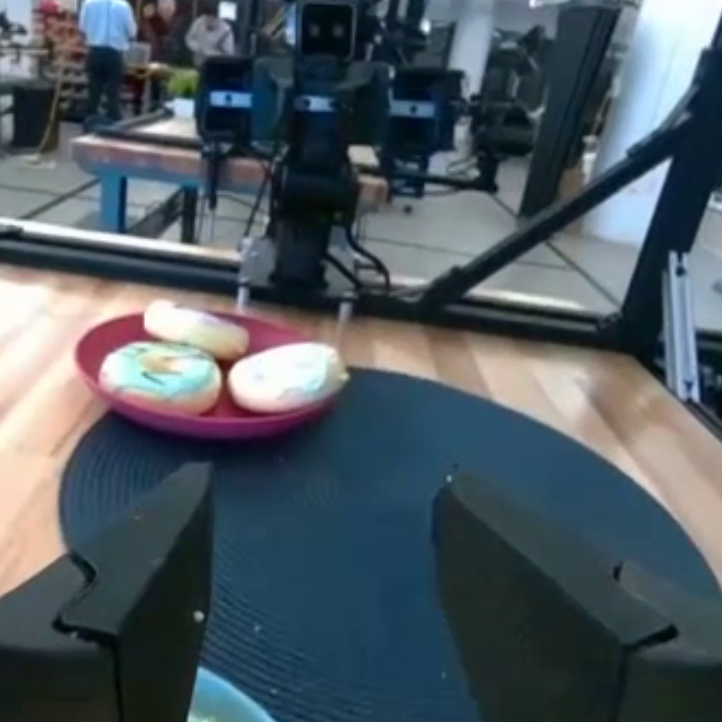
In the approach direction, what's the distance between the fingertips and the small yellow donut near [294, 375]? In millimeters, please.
Around 374 mm

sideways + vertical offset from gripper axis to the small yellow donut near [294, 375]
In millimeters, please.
Right: 4 mm and down: 111 mm

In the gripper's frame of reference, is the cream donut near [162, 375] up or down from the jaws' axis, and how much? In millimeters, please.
Down: 110 mm

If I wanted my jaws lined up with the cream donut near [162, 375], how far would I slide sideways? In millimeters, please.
Left: 87 mm

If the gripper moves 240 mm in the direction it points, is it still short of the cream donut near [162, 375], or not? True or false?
True

